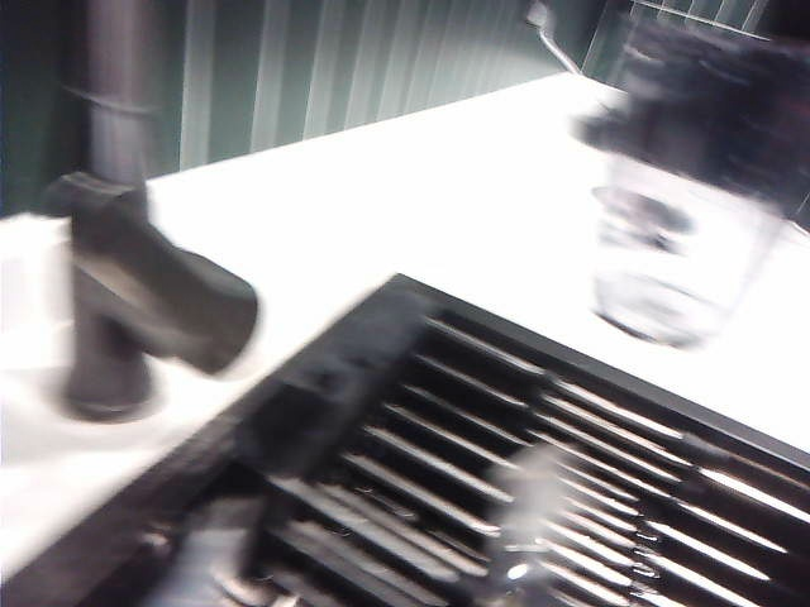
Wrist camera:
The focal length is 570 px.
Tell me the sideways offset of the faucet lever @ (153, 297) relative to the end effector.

Should be 88mm left.

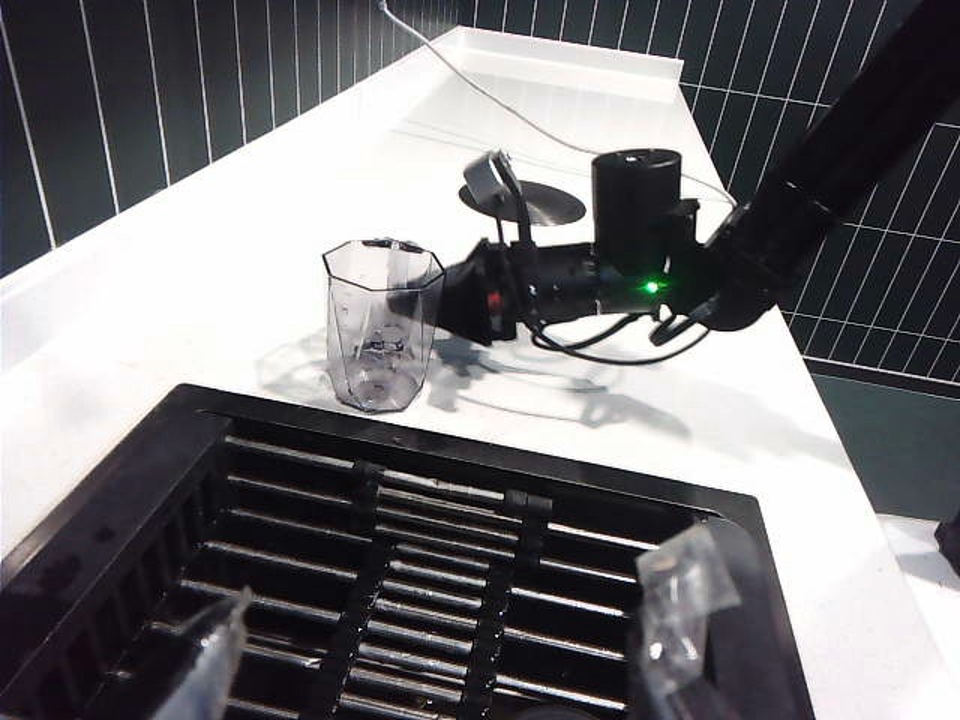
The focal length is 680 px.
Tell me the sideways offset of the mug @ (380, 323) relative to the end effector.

Should be 67mm left.

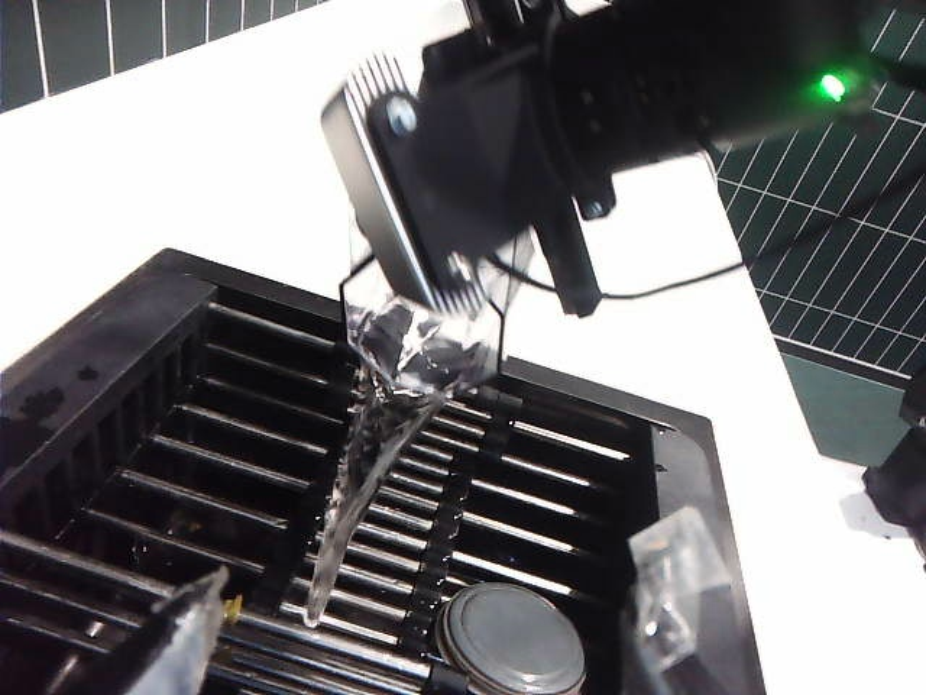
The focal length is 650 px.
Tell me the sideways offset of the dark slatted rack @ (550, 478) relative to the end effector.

Should be 58mm right.

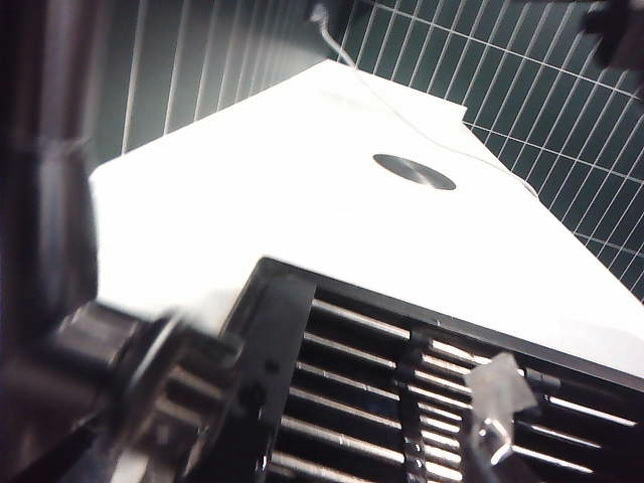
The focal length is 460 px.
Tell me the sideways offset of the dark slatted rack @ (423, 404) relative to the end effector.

Should be 86mm right.

